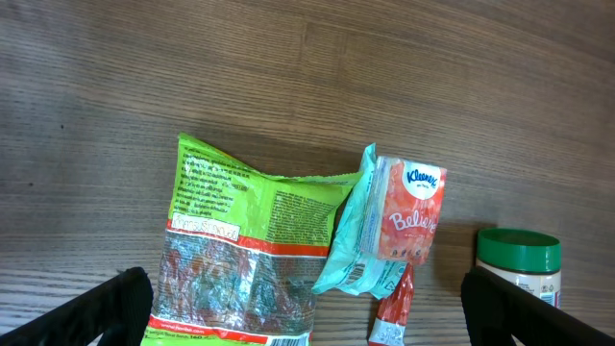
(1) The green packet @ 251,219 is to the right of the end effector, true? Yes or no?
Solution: no
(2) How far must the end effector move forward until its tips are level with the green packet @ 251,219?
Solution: 5 in
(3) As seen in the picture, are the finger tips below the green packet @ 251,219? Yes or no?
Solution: yes
